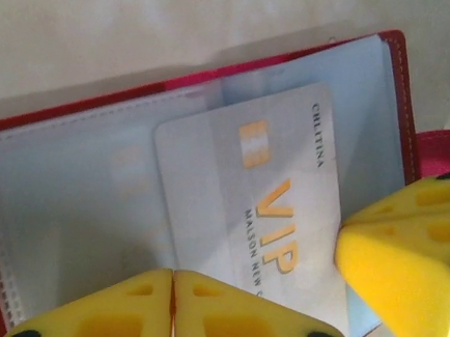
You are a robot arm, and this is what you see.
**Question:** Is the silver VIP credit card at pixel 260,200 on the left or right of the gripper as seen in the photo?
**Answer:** right

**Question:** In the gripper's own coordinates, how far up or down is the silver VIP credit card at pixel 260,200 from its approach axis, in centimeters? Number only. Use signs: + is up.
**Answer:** +1.1

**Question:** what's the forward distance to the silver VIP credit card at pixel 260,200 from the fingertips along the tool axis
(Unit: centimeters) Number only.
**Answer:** 2.0

